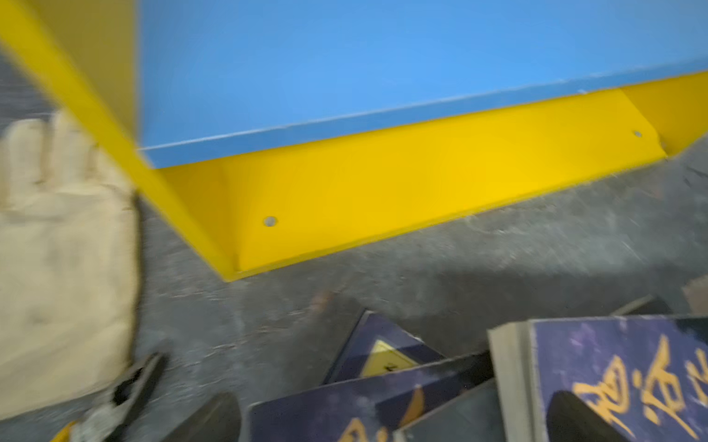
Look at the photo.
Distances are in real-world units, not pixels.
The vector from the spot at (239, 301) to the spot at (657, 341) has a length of 27.8 centimeters.
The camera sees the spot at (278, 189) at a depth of 29.1 centimeters.
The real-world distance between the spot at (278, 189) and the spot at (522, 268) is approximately 23.2 centimeters.
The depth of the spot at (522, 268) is 27.2 centimeters.
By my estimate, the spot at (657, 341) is 15.7 centimeters from the camera.
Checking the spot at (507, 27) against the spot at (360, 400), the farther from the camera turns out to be the spot at (507, 27).
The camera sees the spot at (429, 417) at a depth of 15.5 centimeters.
